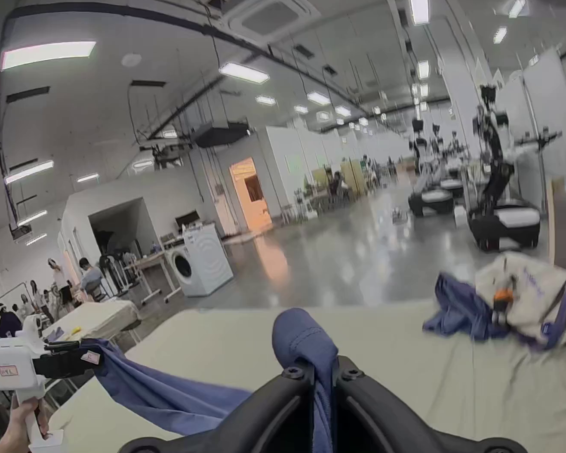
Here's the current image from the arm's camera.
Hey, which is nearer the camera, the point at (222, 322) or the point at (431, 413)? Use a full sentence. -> Between the point at (431, 413) and the point at (222, 322), the nearer to the camera turns out to be the point at (431, 413).
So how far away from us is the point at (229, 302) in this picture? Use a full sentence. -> The z-distance from the camera to the point at (229, 302) is 2.65 m.
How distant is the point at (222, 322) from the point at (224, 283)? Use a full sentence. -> A straight line from the point at (224, 283) to the point at (222, 322) would be 2.33 m long.
